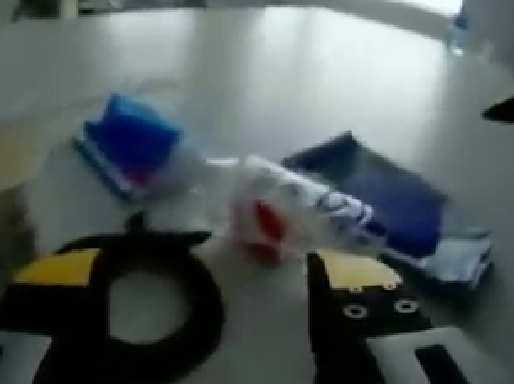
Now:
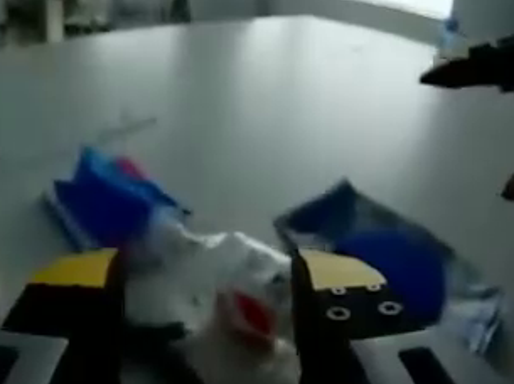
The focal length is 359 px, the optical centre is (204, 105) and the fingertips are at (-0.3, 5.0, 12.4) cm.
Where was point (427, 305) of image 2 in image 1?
[423, 244]
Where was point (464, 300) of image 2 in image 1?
[459, 239]
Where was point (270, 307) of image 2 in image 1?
[284, 212]
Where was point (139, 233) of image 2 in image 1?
[164, 159]
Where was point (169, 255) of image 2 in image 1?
[189, 181]
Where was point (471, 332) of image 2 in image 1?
[465, 264]
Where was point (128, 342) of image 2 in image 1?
[149, 252]
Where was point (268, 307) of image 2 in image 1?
[283, 212]
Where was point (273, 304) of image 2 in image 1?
[286, 208]
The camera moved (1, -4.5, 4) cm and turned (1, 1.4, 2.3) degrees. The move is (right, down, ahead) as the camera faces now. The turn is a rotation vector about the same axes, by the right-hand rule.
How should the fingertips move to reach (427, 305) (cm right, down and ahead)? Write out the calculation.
Same point in image 1: (423, 244)
Lens distortion: too large to triangulate
Estimated depth ≈ 20.0 cm
Right of the camera ≈ 16.8 cm
Down from the camera ≈ 15.1 cm
Offset = (right, down, depth) − fingertips = (16.8, 15.1, 20.0) − (-0.3, 5.0, 12.4) = (17.1, 10.1, 7.6) cm
Between the fingers? no
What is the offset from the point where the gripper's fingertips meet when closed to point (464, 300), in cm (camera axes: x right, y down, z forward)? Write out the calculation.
Same point in image 1: (459, 239)
Lens distortion: too large to triangulate
Estimated depth ≈ 19.9 cm
Right of the camera ≈ 20.9 cm
Down from the camera ≈ 15.7 cm
Offset = (right, down, depth) − fingertips = (20.9, 15.7, 19.9) − (-0.3, 5.0, 12.4) = (21.2, 10.7, 7.5) cm
Between the fingers? no
